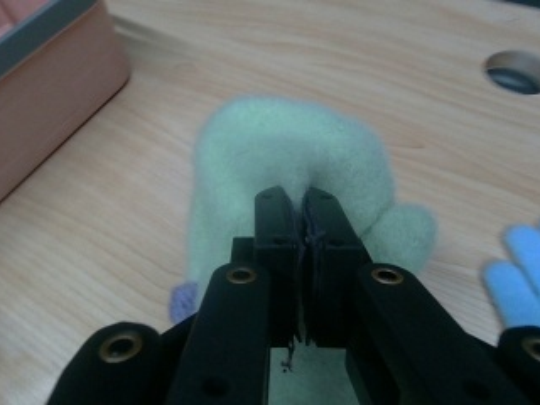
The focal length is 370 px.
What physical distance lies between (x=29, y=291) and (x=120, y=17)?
272 mm

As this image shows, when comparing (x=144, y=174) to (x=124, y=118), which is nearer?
(x=144, y=174)

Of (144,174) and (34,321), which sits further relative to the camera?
(144,174)

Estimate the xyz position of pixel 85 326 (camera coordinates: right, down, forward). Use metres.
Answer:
(-0.105, 0.071, 0.204)

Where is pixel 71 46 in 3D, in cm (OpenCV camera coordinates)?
(-13.3, -10.5, 23.9)

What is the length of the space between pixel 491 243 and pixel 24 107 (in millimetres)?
302

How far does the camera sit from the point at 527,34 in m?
0.31

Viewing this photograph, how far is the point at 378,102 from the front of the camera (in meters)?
0.28

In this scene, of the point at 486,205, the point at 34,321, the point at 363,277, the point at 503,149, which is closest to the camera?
the point at 363,277

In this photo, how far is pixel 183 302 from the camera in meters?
0.21

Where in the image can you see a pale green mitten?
[279, 152]

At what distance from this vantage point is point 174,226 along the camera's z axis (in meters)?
0.23

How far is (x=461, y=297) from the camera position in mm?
204

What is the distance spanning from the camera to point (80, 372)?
5.1 centimetres

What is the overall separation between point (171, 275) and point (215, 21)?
24.8 centimetres

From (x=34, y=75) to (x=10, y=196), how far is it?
88mm

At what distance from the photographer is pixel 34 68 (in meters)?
0.22

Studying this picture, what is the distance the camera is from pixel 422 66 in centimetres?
29.7
